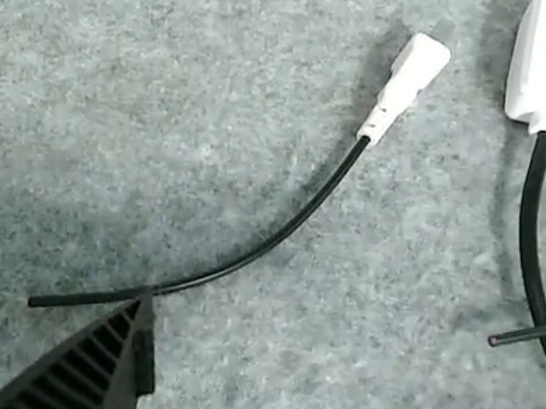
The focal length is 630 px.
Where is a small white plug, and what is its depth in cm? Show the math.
Position in the image: (423, 56)
Opposite edges: (365, 136), (438, 39)
Size in pixels = sqrt((438 - 365)^2 + (136 - 39)^2) = 121 px
Actual size: about 4.0 cm
Distance from the camera = focal length * actual size / size in pixels = 630 * 4.0 / 121 = 20.8 cm
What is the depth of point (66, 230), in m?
0.20
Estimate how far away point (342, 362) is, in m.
0.19
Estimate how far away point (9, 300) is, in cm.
19.4
